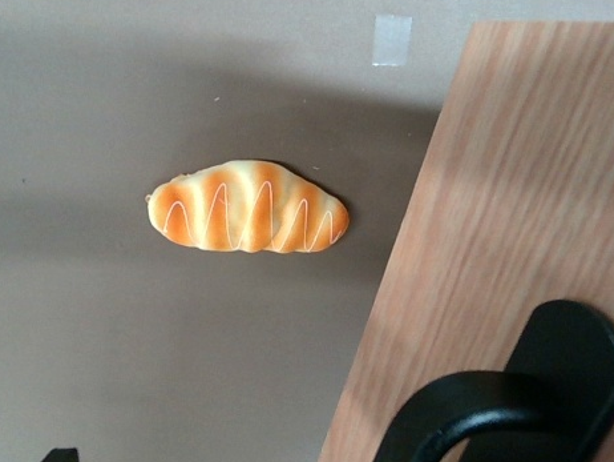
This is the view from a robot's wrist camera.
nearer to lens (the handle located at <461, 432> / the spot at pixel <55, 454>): handle located at <461, 432>
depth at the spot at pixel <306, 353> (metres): 0.42
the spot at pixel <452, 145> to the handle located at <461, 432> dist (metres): 0.09
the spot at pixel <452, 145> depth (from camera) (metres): 0.17
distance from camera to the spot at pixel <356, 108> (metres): 0.36
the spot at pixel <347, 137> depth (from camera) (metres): 0.36
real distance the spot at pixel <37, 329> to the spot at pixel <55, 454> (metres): 0.27
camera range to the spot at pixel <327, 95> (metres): 0.35
